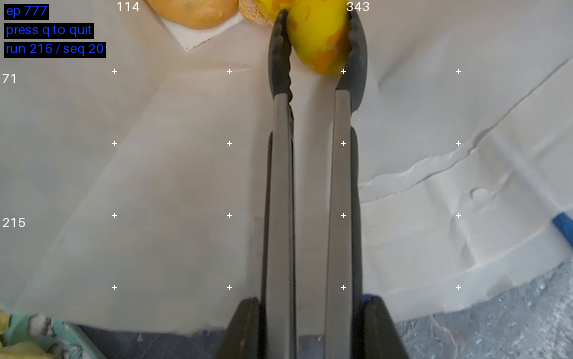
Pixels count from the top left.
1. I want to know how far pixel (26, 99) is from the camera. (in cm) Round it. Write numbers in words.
fourteen centimetres
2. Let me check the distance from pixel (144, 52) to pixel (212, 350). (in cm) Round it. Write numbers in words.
twenty-one centimetres
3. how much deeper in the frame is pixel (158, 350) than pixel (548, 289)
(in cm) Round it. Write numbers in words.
nine centimetres
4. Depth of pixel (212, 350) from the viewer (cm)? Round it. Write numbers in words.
twenty-seven centimetres
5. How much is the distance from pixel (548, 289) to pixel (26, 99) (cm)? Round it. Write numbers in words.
twenty-nine centimetres
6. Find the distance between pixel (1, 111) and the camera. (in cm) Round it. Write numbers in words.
thirteen centimetres
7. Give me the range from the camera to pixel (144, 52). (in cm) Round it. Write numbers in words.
twenty-two centimetres
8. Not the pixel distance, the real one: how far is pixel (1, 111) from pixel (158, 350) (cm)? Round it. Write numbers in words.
twenty-one centimetres
